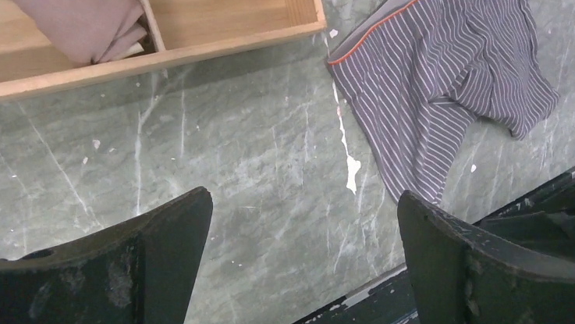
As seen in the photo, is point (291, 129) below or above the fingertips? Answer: Above.
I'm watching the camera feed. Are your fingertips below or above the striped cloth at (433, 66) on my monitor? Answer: Below.
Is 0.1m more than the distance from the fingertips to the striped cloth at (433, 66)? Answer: Nope.
